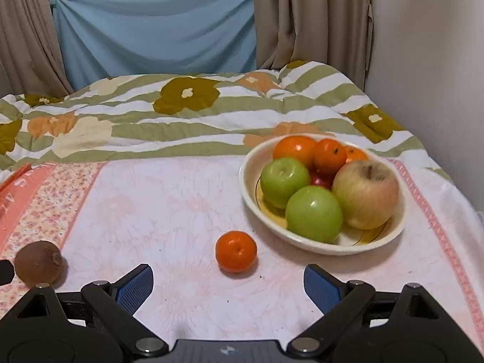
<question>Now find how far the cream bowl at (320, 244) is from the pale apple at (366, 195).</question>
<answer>6 centimeters.</answer>
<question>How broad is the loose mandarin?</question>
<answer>4 centimeters.</answer>
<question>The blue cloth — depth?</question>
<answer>120 centimeters.</answer>
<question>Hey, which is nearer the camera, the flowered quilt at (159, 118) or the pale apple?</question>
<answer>The pale apple.</answer>
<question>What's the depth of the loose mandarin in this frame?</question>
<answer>22 centimeters.</answer>
